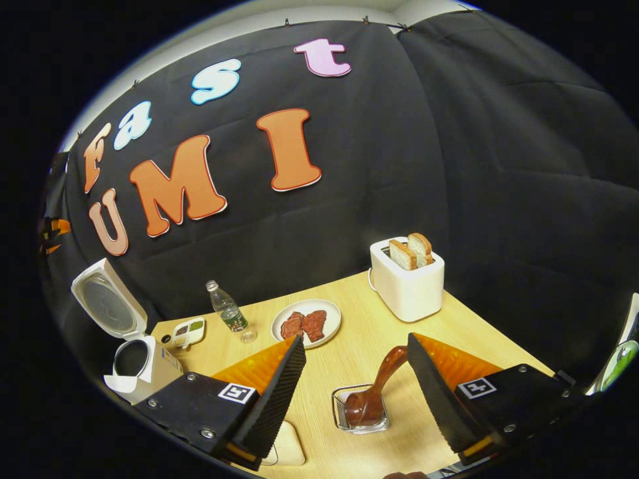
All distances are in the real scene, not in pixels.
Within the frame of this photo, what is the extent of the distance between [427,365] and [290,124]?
0.716 meters

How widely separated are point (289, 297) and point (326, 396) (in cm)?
44.3

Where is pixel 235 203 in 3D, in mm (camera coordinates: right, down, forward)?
(-277, -131, 642)

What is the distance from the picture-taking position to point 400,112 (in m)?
0.590

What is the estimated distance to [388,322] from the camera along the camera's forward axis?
0.453 m

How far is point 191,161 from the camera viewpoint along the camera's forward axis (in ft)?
1.836

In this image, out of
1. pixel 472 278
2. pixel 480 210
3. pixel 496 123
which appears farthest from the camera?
pixel 472 278

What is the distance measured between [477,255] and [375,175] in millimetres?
511

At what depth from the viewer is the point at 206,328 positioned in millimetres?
623

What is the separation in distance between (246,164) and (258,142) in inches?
3.44

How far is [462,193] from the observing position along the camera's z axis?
2.032 feet

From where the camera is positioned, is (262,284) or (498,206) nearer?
(498,206)

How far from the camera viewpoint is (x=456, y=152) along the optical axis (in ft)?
1.887

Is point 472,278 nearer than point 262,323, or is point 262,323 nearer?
point 262,323

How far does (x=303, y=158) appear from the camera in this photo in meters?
0.625

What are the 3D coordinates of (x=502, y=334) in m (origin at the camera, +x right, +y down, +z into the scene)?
(0.364, 0.224, 0.264)

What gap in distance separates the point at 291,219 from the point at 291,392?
2.056ft

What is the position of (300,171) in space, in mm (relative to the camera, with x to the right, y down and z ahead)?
(-65, -245, 639)

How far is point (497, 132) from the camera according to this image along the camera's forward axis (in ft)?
1.284

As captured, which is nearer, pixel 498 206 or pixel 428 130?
pixel 498 206

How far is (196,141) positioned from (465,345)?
955 mm

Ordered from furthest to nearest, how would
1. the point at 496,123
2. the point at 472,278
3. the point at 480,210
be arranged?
the point at 472,278 → the point at 480,210 → the point at 496,123

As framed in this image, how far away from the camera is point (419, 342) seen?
11.1 cm
